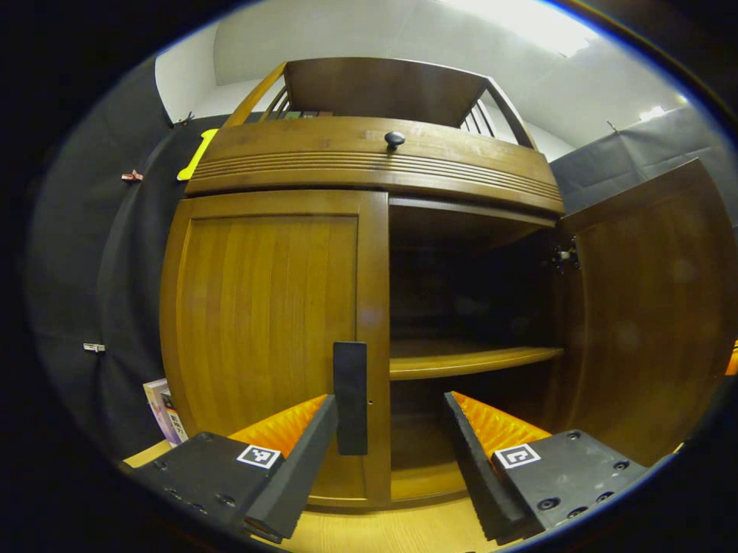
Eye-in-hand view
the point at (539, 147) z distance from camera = 136.3 centimeters
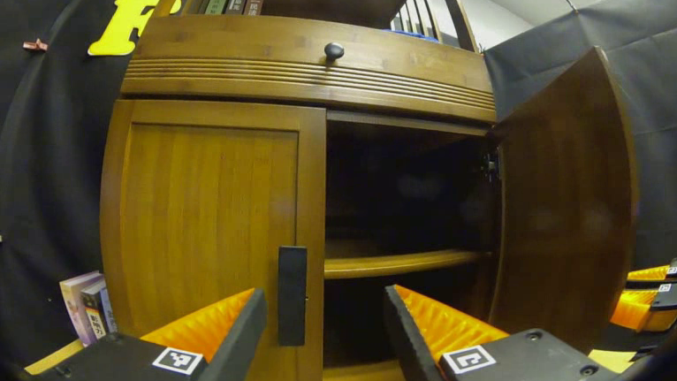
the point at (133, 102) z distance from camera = 26.8 centimeters
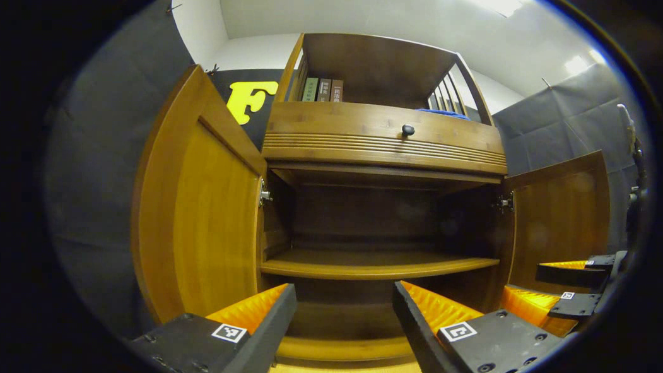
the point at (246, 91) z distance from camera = 86.1 centimeters
